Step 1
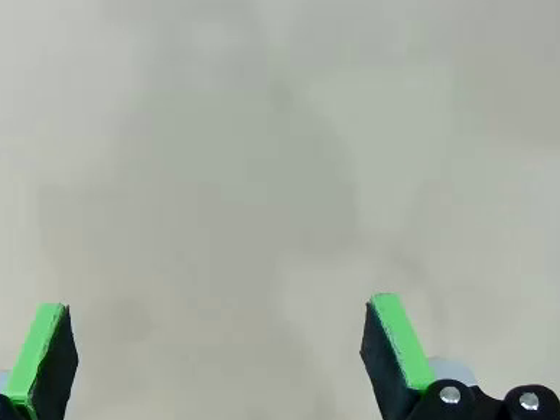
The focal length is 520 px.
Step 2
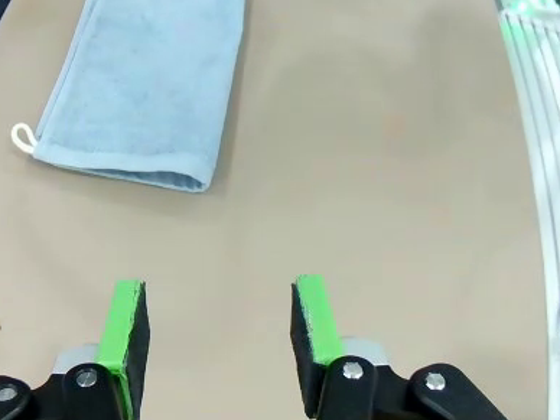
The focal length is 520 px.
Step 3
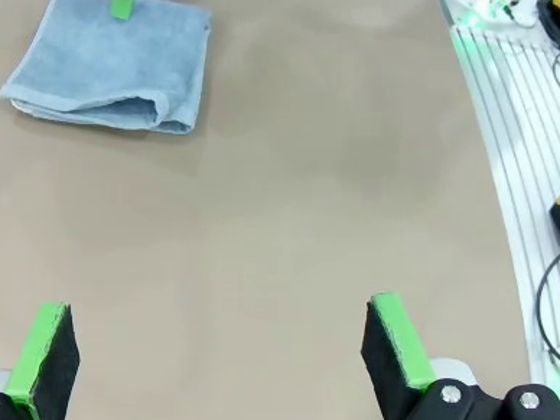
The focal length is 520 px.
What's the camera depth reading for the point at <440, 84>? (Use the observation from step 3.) It's roughly 60.2 centimetres from the lens.
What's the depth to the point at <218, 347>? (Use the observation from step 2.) Its depth is about 40.1 centimetres.
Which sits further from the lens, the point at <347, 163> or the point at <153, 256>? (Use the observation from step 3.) The point at <347, 163> is more distant.
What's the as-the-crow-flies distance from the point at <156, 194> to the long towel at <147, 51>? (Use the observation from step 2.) They're about 15.9 centimetres apart.
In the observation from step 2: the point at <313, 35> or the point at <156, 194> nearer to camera That would be the point at <156, 194>.
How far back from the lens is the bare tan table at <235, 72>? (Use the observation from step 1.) I'd say 25.5 centimetres.
